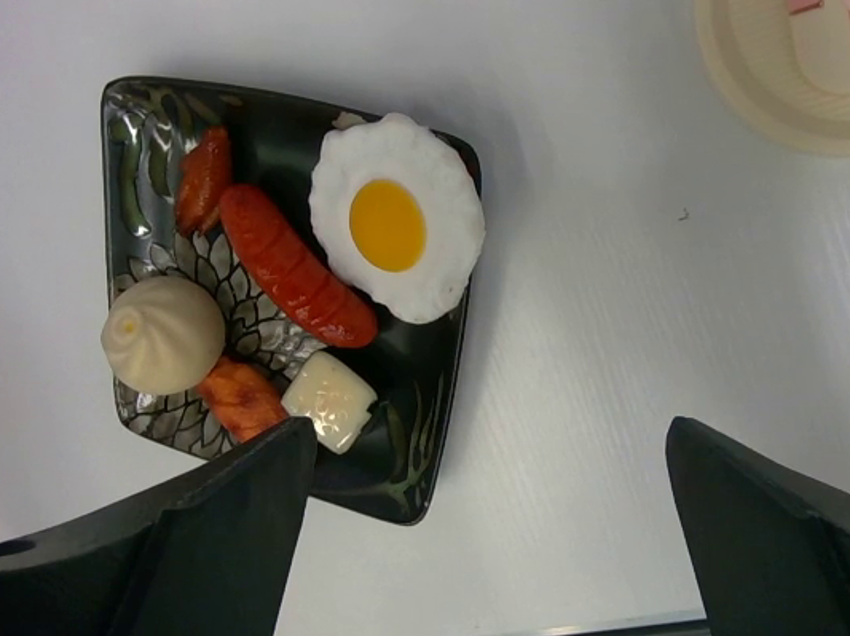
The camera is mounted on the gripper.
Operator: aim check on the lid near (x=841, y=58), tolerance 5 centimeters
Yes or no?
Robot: no
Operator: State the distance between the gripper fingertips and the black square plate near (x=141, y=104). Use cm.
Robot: approx 24.9 centimeters
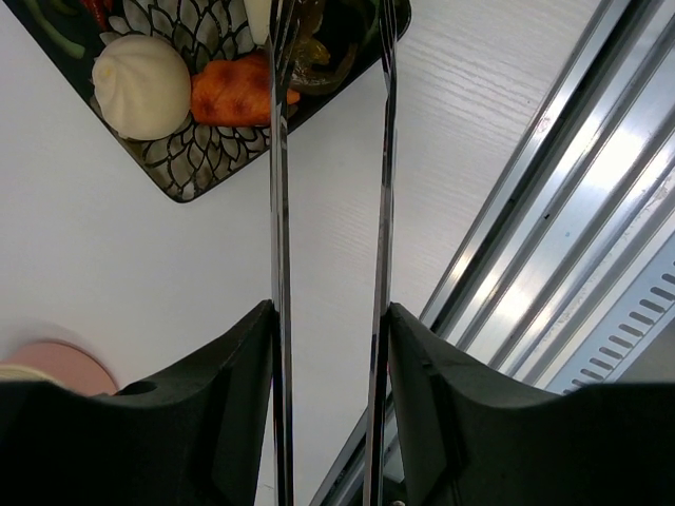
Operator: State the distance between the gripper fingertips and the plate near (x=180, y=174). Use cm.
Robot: approx 17.6 centimeters
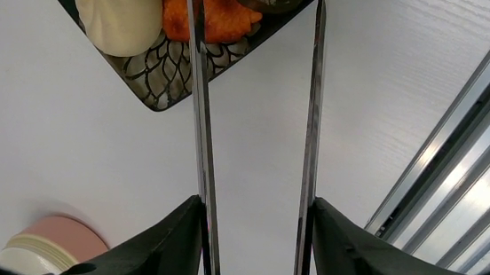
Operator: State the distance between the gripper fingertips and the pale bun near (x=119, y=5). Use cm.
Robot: approx 14.7 centimeters
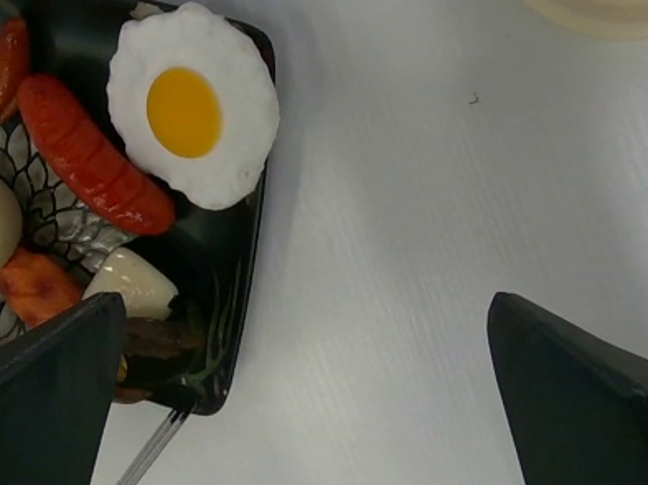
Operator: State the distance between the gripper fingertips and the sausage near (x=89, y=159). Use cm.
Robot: approx 17.9 centimeters
